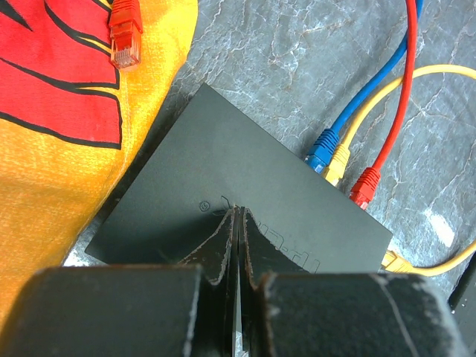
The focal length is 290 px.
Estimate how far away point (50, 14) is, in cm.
11.5
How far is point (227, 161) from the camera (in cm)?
15.2
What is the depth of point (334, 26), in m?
0.22
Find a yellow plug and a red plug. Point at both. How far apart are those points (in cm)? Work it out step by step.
Yellow plug: at (332, 172), depth ~ 19.0 cm
Red plug: at (124, 21), depth ~ 13.7 cm
Difference in the image plane ~ 13.5 cm
Depth difference = 19.0 - 13.7 = 5.3 cm
Distance = sqrt(difference in the image plane**2 + depth difference**2) = sqrt(13.5**2 + 5.3**2) = 14.5 cm
